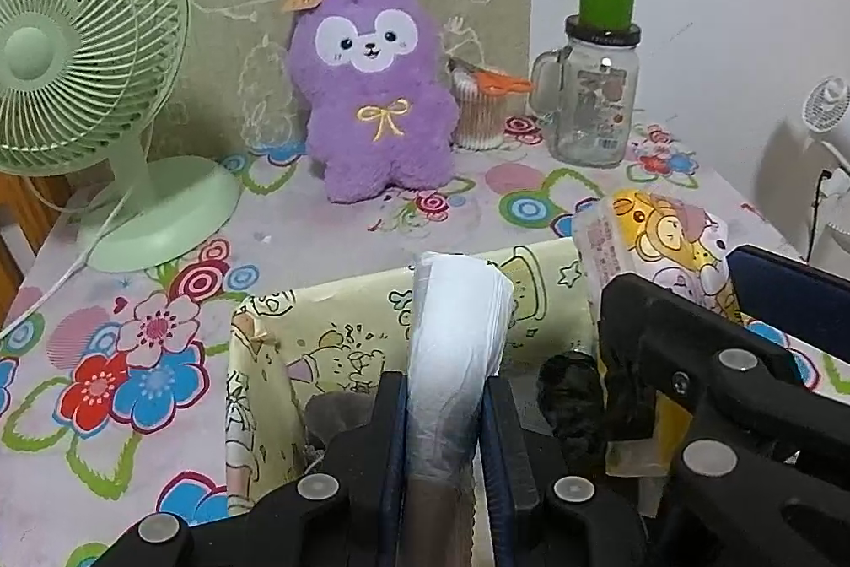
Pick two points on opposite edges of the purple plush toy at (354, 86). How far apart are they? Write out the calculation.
Physical span ≈ 11.9 cm
Opposite edges: (305, 98), (437, 68)
Apparent span = √((437 - 305)² + (98 - 68)²) = 135 px
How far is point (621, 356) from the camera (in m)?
0.113
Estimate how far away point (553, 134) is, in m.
0.498
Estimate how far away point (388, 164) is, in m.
0.436
